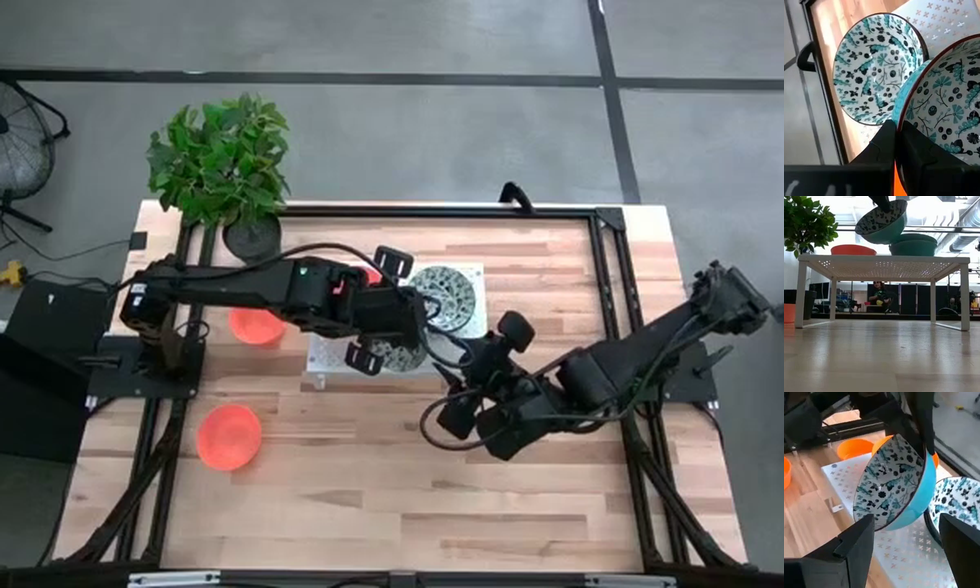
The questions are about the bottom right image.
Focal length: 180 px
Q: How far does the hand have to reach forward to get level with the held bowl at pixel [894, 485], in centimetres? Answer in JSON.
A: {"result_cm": 12.5}
